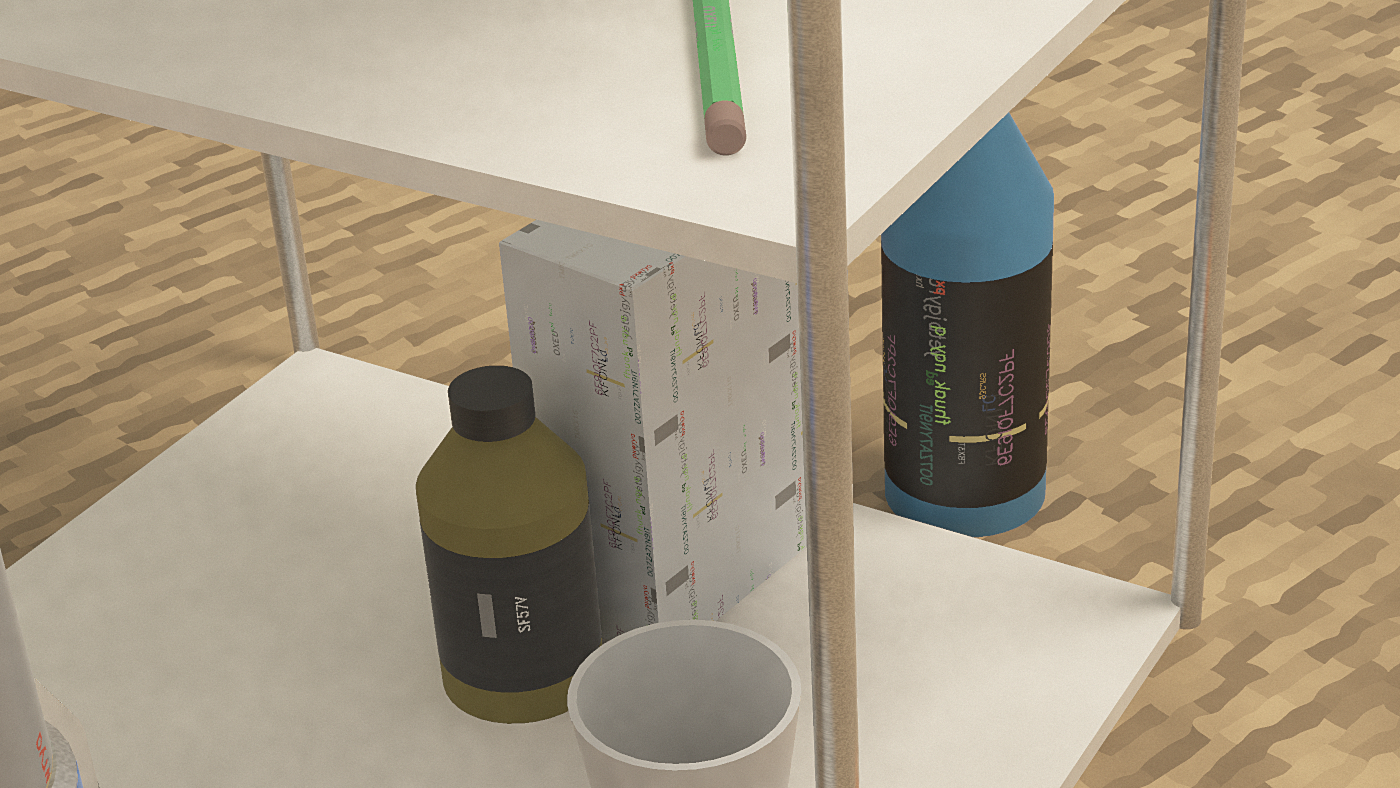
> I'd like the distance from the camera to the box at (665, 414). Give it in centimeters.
86.7 cm
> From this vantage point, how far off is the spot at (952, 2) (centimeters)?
69.6 cm
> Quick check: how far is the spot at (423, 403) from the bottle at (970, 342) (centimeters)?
27.2 cm
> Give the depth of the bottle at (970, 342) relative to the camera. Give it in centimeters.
94.3 cm
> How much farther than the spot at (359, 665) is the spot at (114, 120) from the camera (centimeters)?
45.0 cm
